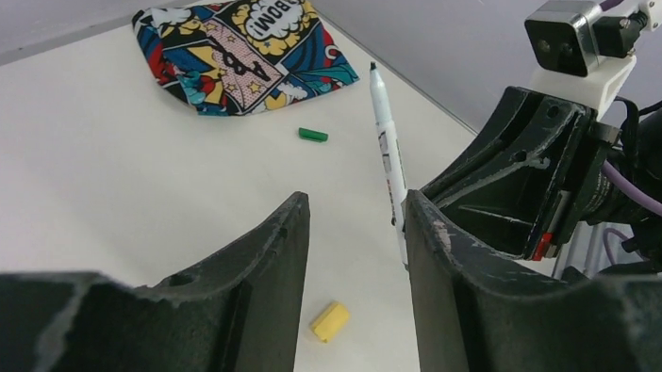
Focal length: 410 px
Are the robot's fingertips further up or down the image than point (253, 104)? Down
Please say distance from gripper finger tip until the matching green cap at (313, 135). Around 43.0 cm
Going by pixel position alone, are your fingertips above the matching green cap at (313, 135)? No
